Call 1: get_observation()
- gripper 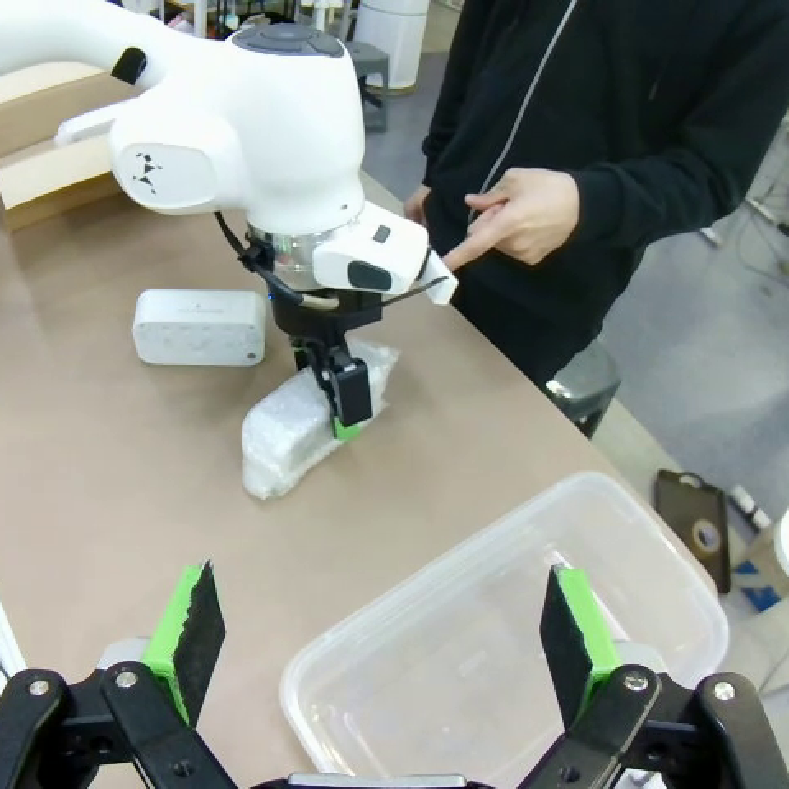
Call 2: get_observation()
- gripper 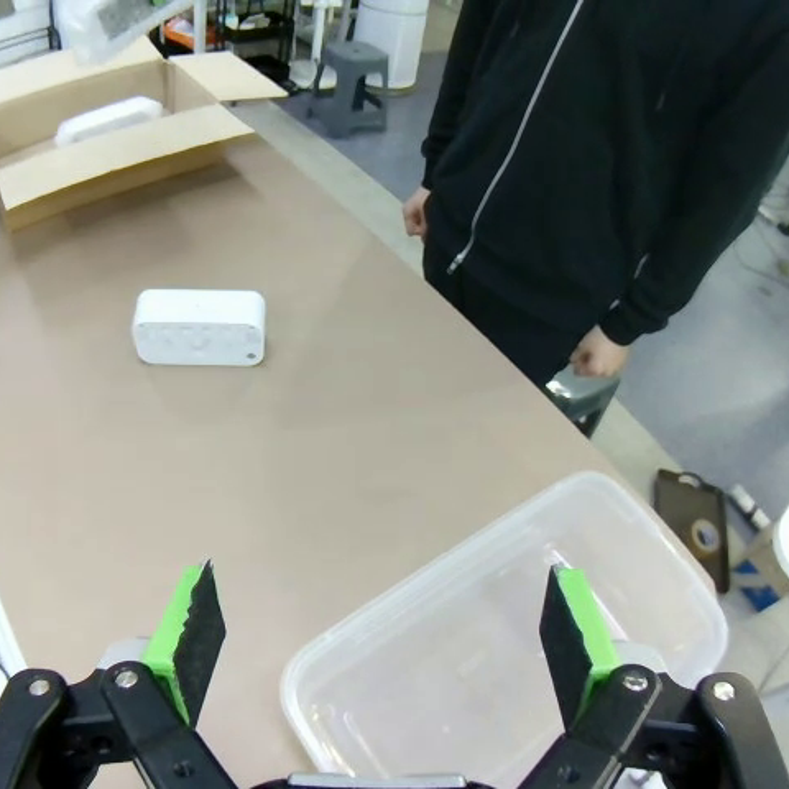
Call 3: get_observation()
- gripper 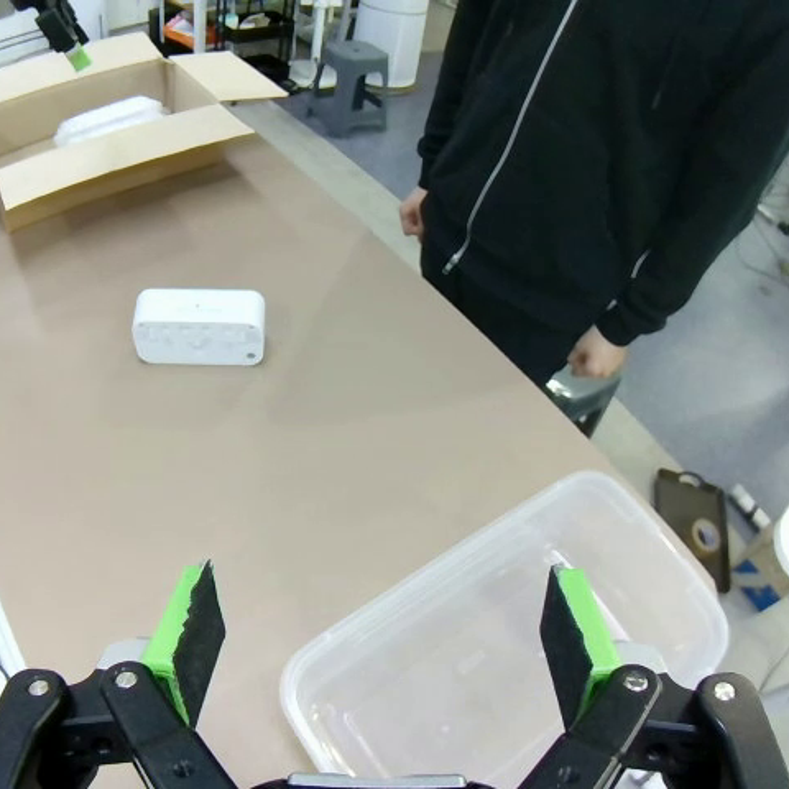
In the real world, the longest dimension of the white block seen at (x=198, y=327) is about 5.4 in.
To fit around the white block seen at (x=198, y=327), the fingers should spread 3.2 in.
